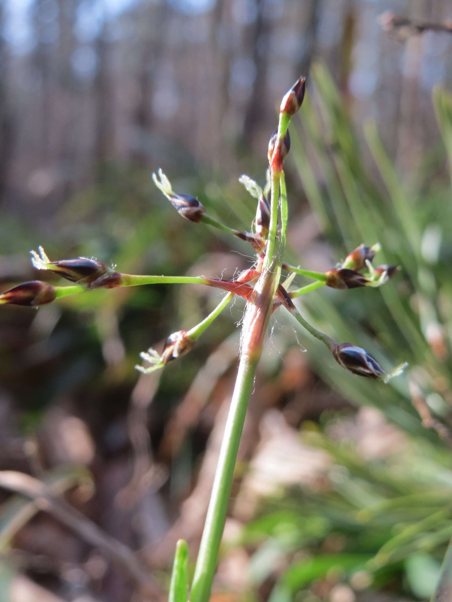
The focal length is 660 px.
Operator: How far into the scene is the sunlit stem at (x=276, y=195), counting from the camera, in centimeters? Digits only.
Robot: 4.3
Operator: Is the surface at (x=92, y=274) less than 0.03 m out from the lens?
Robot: no
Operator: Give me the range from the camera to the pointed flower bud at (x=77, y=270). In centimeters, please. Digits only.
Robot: 4.3
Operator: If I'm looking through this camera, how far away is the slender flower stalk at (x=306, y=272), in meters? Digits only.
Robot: 0.044
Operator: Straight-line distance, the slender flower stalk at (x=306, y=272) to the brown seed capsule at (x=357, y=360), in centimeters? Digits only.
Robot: 0.7
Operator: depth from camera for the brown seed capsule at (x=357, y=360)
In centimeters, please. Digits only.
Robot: 4.4
